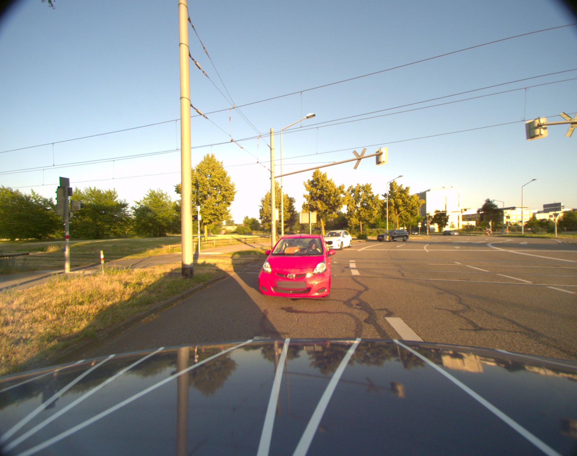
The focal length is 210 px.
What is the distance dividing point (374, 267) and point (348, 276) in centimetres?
231

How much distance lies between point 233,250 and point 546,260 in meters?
18.6

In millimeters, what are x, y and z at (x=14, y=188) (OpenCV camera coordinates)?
(-42766, -6126, 32830)

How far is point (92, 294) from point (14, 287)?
3.93m

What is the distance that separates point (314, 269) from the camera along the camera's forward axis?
15.2 ft

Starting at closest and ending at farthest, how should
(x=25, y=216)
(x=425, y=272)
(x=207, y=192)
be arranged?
(x=425, y=272) < (x=207, y=192) < (x=25, y=216)

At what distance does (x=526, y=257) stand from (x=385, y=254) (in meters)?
6.69

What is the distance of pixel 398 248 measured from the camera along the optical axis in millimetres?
17722

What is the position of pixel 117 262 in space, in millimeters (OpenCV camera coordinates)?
(-10137, 2057, 12327)

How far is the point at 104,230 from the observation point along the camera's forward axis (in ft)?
124

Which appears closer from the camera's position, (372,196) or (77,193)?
(372,196)

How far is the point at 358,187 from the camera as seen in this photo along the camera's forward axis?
34493 mm

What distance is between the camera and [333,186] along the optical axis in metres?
25.5

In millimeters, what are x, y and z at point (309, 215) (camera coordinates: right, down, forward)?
(2171, -1268, 21714)

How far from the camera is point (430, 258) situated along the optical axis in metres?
11.3

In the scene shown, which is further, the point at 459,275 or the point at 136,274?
the point at 136,274

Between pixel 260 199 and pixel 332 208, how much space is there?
11422mm

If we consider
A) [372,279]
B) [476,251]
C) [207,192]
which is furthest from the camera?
[207,192]

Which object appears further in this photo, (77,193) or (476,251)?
(77,193)

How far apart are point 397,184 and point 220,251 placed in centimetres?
3448

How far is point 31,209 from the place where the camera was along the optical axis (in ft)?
106

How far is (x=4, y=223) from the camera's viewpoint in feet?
98.5

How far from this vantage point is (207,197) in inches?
906
